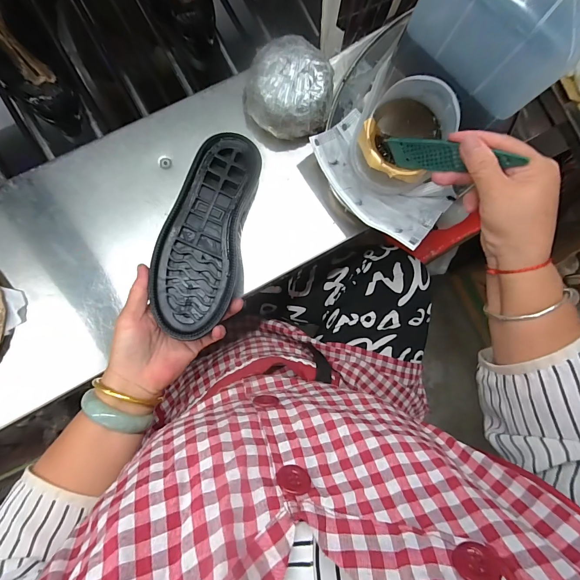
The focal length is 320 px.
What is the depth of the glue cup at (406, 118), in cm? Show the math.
Opposite edges: (407, 77), (407, 193)
True size ≈ 12.9 cm
Apparent size = 193 − 77 = 116 px
Depth = focal length × true size ÷ apparent size = 320 × 12.9 ÷ 116 = 35.6 cm
